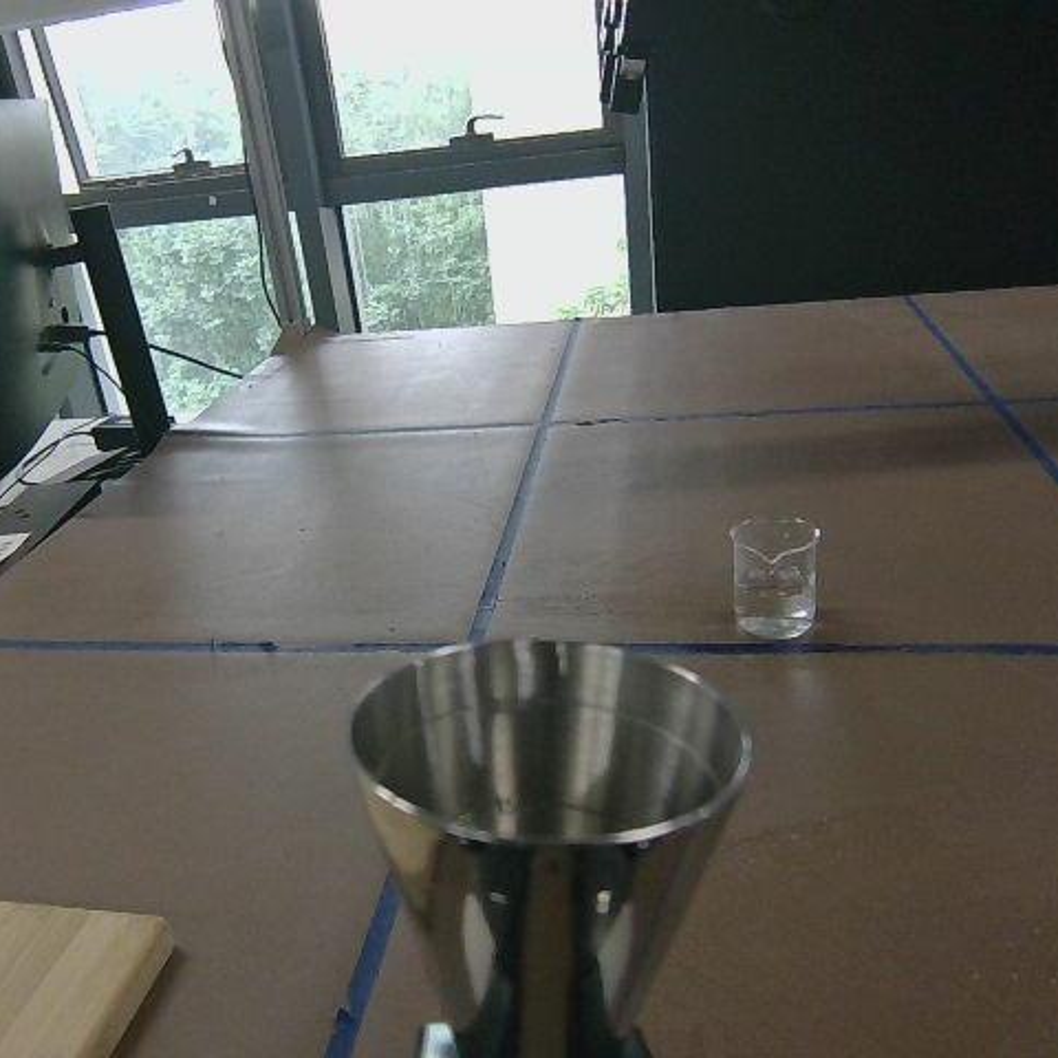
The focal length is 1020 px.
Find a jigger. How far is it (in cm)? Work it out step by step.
Location: (560, 904)
Edge pixels: (382, 848), (710, 848)
Span in the image = 710 - 382 = 328 px
Actual span: about 6.3 cm
Depth = focal length * actual span / span in the image = 1020 * 6.3 / 328 = 19.6 cm
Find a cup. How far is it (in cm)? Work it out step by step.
Location: (781, 594)
Edge pixels: (735, 577), (816, 577)
Span in the image = 816 - 735 = 81 px
Actual span: about 4.5 cm
Depth = focal length * actual span / span in the image = 1020 * 4.5 / 81 = 56.7 cm
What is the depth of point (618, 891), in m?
0.188
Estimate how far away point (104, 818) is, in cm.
50.0
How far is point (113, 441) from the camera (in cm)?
109.4
